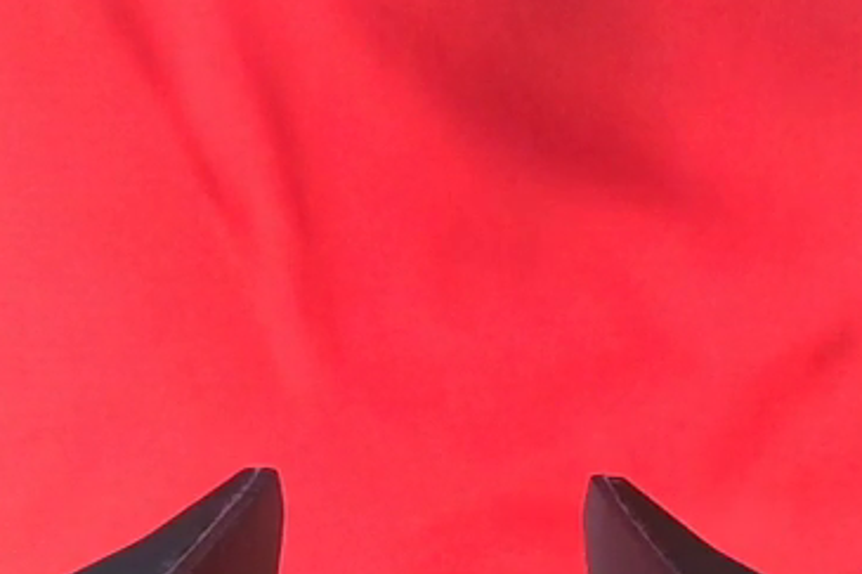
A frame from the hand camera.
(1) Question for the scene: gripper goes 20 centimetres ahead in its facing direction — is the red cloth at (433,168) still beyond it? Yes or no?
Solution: no
